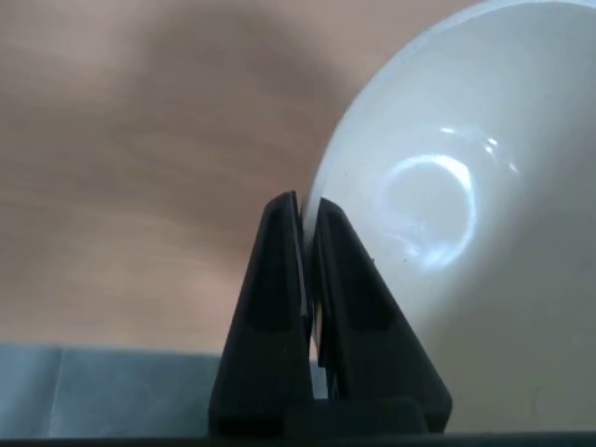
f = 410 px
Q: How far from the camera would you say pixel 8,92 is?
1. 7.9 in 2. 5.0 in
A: 1.
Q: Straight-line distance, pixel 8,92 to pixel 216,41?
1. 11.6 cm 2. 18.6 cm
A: 1.
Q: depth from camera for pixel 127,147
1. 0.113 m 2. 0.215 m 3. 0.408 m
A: 2.
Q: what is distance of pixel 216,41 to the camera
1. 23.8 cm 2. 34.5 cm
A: 1.
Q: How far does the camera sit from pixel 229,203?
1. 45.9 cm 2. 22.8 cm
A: 2.
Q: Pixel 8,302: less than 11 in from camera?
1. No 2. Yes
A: 2.
